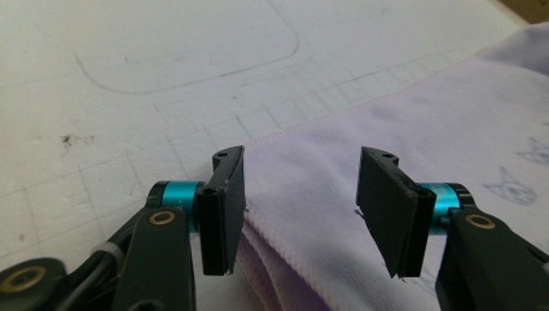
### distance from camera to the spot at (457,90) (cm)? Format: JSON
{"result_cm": 23.3}

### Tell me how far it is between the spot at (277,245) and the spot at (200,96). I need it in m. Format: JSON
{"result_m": 0.096}

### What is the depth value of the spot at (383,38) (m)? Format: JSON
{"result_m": 0.248}

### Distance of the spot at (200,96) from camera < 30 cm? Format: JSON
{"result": true}

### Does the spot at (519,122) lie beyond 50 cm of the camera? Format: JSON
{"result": false}

